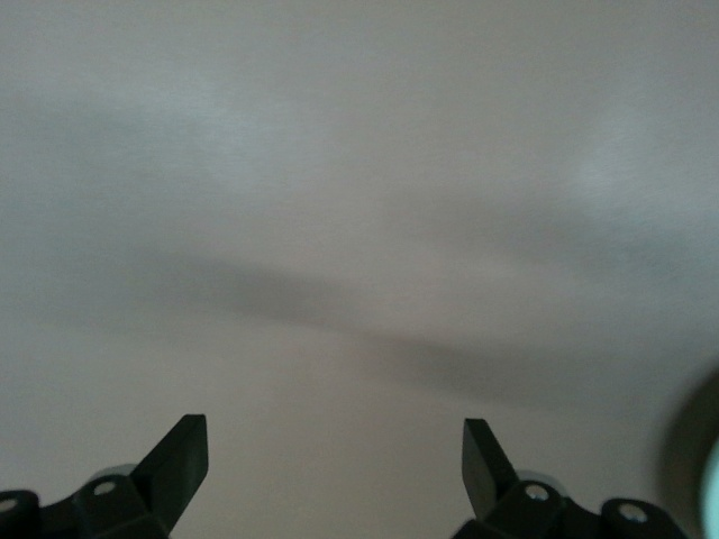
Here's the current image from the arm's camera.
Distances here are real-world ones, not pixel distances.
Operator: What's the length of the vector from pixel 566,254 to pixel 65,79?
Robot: 31.7cm
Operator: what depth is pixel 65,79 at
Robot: 26.0cm
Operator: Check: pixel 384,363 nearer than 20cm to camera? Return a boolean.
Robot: false
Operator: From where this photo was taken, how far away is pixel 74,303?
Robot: 29.0cm
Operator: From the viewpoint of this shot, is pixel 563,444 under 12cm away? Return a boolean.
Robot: false
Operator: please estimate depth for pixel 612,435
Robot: 27.2cm
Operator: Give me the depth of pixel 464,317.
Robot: 26.7cm
